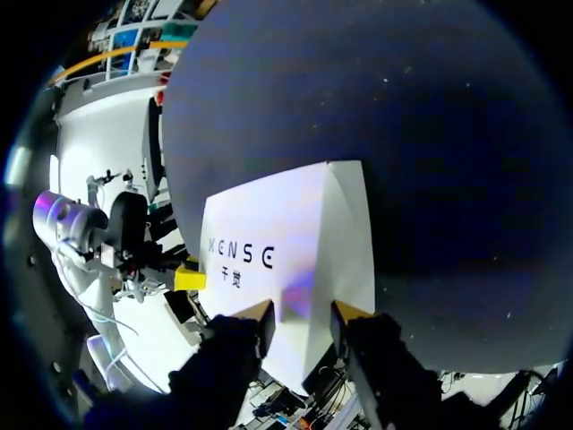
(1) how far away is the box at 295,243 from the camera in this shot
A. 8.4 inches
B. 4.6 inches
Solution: B
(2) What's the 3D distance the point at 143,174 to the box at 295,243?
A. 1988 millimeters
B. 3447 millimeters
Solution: A
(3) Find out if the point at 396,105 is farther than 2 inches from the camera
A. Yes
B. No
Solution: A
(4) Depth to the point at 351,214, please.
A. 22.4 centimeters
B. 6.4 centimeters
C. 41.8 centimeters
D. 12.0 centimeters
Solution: D
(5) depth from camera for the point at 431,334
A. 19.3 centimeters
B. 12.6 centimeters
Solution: B
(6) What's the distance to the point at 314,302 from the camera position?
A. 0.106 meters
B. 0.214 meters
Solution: A
